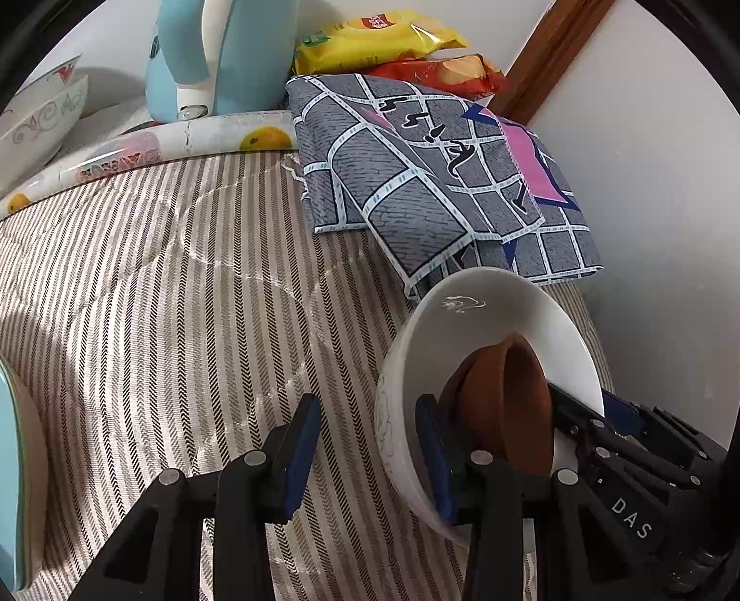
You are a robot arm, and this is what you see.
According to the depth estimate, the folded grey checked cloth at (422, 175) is 5 inches from the camera.
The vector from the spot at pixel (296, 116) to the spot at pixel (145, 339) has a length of 7 inches.
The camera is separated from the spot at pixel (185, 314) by 5 inches.
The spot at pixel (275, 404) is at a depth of 5 inches.
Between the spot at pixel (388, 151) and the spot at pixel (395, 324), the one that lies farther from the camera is the spot at pixel (395, 324).
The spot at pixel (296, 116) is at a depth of 7 inches.
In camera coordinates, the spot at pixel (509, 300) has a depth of 5 inches.
